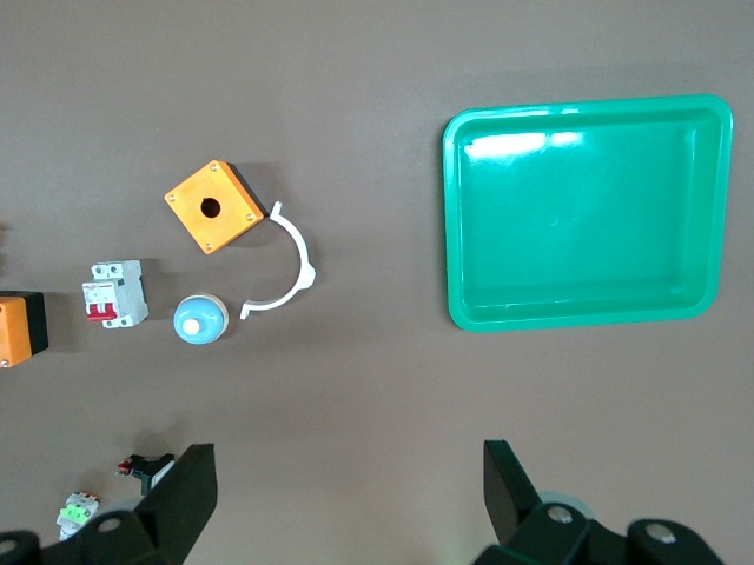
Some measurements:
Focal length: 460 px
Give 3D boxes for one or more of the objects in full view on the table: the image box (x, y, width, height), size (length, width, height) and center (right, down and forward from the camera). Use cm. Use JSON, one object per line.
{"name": "white circuit breaker", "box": [82, 260, 66, 67], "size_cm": [7.6, 4.3, 6.8], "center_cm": [-30.9, 1.2, 54.4]}
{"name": "blue round button", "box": [173, 294, 56, 51], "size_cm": [5.8, 5.7, 4.2], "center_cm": [-21.5, 4.4, 56.5]}
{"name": "white curved plastic part", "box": [240, 201, 76, 118], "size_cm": [14.8, 7.3, 1.9], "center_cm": [-11.2, -1.7, 56.3]}
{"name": "green plastic tray", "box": [443, 94, 290, 238], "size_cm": [33.1, 26.3, 2.5], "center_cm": [24.7, -7.8, 54.8]}

